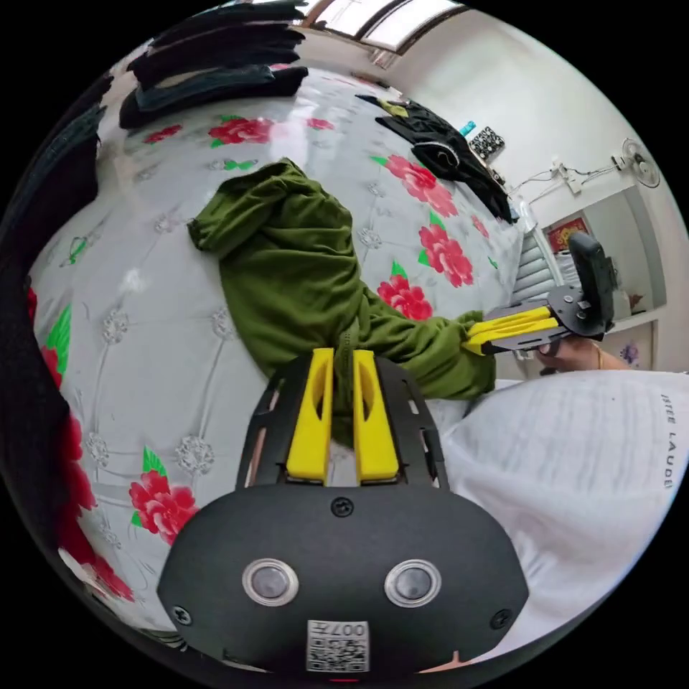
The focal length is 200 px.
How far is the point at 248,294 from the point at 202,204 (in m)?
0.138

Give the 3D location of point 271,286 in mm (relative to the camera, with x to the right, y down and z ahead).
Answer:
(-60, -52, 152)

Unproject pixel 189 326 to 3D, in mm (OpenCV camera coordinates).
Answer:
(-130, -19, 136)

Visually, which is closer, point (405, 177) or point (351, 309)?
point (351, 309)

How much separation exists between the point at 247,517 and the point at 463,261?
416 millimetres

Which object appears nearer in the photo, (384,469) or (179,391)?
(384,469)

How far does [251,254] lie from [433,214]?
342 millimetres

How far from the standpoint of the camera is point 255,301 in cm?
15.0

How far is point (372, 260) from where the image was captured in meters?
0.225

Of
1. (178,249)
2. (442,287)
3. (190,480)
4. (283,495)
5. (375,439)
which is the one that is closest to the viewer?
(283,495)

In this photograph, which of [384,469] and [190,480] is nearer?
[384,469]

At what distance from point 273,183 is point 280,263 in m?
0.079

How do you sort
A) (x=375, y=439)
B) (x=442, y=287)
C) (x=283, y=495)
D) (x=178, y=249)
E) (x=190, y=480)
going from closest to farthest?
(x=283, y=495) < (x=375, y=439) < (x=190, y=480) < (x=178, y=249) < (x=442, y=287)

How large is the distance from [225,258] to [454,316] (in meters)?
0.287

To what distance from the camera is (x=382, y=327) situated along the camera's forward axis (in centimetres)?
17.6

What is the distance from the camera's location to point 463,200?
40.9cm

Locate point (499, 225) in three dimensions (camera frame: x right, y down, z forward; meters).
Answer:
(0.553, -0.453, 0.521)

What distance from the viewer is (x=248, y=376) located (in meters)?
0.150

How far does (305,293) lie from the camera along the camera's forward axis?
0.155 meters

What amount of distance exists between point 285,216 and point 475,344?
216 millimetres

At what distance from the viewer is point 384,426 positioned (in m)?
0.076

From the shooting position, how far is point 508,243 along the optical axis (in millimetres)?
501

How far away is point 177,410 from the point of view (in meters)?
0.121
